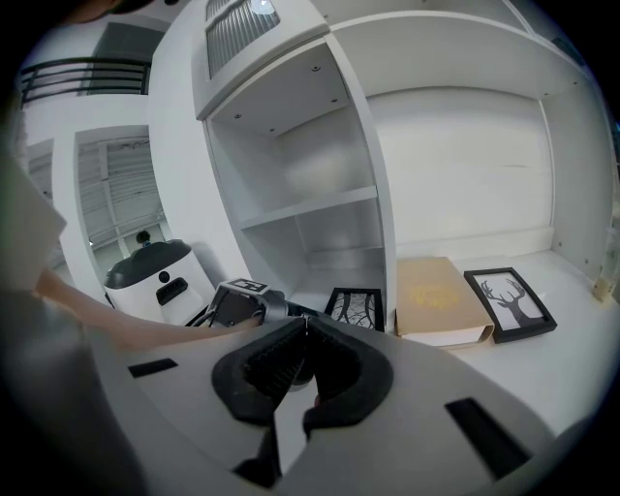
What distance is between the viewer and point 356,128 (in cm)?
32.9

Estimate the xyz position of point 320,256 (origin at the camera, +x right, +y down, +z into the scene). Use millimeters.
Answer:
(39, 35, 509)

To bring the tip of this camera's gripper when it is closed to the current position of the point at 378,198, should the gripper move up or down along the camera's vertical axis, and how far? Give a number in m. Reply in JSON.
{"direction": "up", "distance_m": 0.114}

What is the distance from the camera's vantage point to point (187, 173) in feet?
2.324

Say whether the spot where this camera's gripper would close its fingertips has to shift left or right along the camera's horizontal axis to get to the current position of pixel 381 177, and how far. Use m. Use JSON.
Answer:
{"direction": "right", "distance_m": 0.095}

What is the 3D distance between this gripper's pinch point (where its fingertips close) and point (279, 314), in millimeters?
90

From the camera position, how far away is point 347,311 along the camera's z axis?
30.1 cm

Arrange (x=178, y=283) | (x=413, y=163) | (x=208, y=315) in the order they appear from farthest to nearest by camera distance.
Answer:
1. (x=178, y=283)
2. (x=413, y=163)
3. (x=208, y=315)

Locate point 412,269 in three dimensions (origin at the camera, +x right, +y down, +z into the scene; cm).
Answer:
(23.8, 5.4, 29.5)

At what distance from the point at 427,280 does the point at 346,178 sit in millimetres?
333

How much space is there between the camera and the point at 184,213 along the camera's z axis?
868 mm

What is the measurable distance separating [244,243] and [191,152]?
2.756 ft

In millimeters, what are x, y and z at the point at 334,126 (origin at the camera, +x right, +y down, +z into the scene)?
(74, -344, 349)

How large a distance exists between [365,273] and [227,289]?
0.373m

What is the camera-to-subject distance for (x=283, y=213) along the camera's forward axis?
0.236 metres

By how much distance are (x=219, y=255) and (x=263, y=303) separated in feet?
2.684

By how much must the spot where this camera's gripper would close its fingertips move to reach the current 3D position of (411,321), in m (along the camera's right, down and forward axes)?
(0.165, 0.063, 0.078)

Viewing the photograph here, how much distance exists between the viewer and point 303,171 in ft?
1.435

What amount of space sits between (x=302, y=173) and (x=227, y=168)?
24.1 centimetres

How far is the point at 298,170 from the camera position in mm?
441

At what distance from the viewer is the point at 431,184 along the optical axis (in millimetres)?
311

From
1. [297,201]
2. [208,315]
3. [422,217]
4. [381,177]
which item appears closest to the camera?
[381,177]

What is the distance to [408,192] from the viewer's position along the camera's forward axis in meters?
0.346

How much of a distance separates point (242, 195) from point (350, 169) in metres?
0.298

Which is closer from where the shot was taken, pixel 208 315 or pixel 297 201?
pixel 208 315

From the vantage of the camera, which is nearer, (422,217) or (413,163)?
(413,163)

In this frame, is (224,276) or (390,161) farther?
(224,276)
